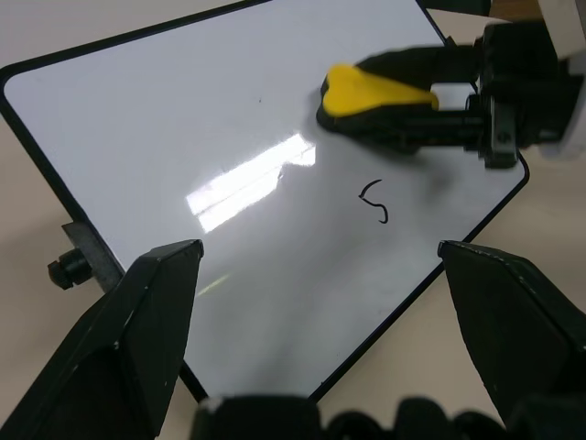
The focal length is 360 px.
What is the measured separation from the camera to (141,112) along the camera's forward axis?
15.7cm

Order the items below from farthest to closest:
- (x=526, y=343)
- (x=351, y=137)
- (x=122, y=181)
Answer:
1. (x=351, y=137)
2. (x=122, y=181)
3. (x=526, y=343)

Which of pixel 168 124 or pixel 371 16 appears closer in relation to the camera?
pixel 168 124

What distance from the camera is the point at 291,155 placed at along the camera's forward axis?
18.8cm

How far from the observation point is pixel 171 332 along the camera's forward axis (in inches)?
3.08

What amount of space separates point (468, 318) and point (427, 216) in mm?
131

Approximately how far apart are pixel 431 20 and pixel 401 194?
0.141 m

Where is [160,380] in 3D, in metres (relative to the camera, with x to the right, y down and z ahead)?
(-0.027, 0.032, 0.072)

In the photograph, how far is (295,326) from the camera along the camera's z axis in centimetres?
16.4

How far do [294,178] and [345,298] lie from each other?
0.215 ft

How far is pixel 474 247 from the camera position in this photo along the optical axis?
94 millimetres

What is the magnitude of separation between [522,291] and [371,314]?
118 mm

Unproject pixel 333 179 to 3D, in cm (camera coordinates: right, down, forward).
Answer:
(2.2, -2.3, 19.4)

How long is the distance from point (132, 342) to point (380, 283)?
14.8 centimetres

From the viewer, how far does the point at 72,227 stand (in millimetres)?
130

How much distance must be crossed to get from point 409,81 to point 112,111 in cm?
15.8

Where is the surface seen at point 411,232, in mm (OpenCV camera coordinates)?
(67, 6, 205)

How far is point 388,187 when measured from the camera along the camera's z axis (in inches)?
8.12

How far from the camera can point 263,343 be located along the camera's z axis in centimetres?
15.6

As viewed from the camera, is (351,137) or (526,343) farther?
(351,137)

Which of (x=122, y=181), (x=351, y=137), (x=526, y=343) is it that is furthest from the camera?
(x=351, y=137)

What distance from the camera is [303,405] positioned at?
5.5 cm

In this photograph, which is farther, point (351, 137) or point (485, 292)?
point (351, 137)
